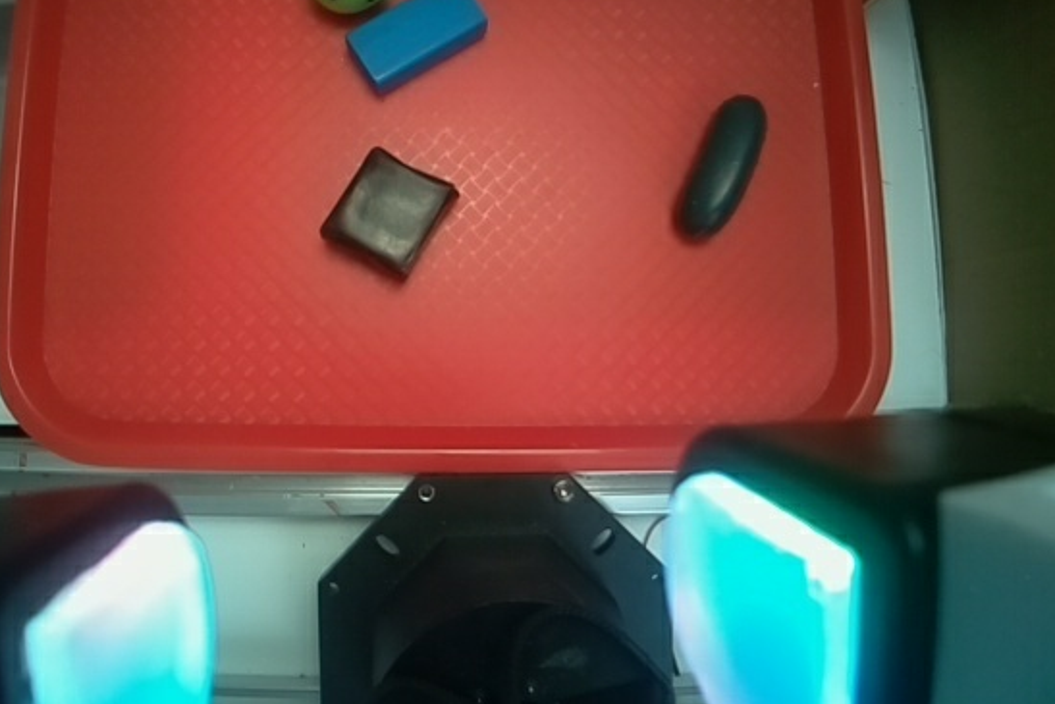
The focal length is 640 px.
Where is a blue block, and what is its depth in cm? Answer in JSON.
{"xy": [415, 33], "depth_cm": 28.5}
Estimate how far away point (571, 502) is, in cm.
27.3
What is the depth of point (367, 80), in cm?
29.9
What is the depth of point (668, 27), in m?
0.307
